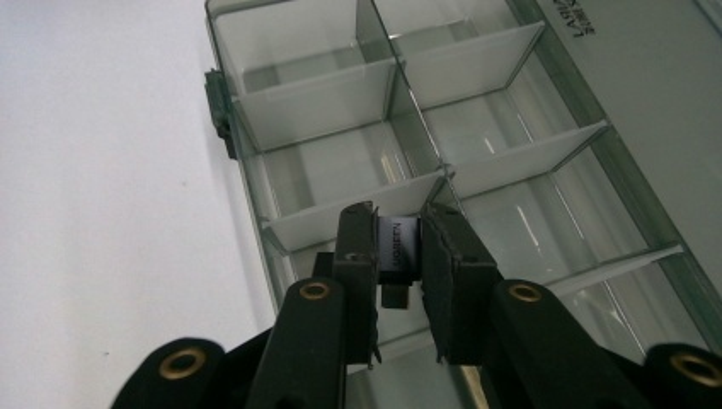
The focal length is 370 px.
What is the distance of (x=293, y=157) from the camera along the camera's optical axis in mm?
169

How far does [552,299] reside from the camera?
2.57 inches

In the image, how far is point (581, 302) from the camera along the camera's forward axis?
151 millimetres

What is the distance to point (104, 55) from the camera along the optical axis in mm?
187

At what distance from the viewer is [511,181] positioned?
16.3 centimetres

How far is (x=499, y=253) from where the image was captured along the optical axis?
0.157 meters

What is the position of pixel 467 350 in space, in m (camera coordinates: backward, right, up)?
(-0.074, 0.021, -0.029)

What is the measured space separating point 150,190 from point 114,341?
2.50 inches

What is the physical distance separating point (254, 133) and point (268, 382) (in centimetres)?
12.2

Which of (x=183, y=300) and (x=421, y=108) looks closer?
(x=183, y=300)

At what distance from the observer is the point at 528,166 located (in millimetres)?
149

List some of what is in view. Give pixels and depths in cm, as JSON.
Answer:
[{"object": "small black block", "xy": [397, 246], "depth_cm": 9.3}, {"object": "divider", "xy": [315, 103], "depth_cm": 14.6}]

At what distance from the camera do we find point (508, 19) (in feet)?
0.657

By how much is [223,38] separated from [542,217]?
0.159m

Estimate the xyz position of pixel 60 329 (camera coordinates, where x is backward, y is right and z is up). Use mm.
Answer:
(-144, -117, -49)

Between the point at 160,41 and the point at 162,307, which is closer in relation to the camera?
the point at 162,307

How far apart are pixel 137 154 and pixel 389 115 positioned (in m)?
0.117

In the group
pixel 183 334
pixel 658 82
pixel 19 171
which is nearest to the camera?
pixel 183 334
